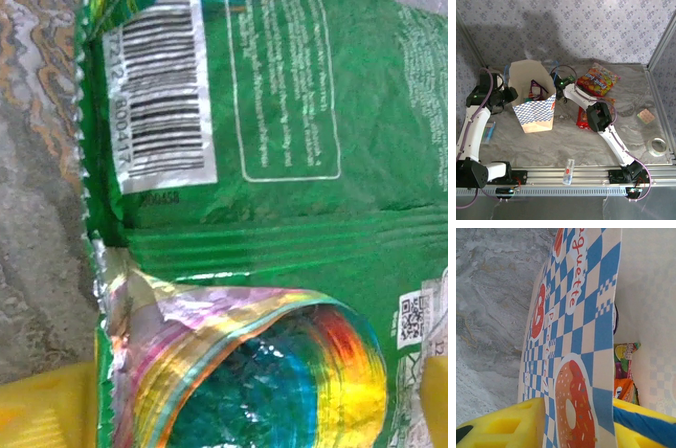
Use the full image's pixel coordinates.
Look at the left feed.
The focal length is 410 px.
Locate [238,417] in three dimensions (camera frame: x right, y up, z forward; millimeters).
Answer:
(2, -31, 66)

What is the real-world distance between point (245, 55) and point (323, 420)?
66 millimetres

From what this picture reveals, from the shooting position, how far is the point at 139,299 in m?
0.066

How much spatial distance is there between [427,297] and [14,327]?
0.091 meters

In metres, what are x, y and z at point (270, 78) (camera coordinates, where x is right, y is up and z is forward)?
(0.008, 0.025, 0.069)

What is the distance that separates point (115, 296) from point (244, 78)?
0.041 metres

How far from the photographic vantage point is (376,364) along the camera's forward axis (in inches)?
3.09

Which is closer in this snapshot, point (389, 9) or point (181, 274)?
point (181, 274)

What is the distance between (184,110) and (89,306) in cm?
5.5

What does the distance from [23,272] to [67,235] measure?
12 millimetres

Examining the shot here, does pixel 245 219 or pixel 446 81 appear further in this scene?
pixel 446 81

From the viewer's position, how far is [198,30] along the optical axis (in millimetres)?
66

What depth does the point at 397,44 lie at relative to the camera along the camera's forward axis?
0.281ft

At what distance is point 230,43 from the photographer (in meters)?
0.067

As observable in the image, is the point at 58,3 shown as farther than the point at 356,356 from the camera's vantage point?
Yes

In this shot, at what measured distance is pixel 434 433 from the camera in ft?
0.264

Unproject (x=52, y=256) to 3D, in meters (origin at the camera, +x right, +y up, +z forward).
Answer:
(-0.038, -0.007, 0.096)

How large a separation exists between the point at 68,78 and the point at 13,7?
18mm

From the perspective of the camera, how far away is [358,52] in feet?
0.260

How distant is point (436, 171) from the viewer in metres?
0.087

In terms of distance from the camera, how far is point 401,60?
85 millimetres
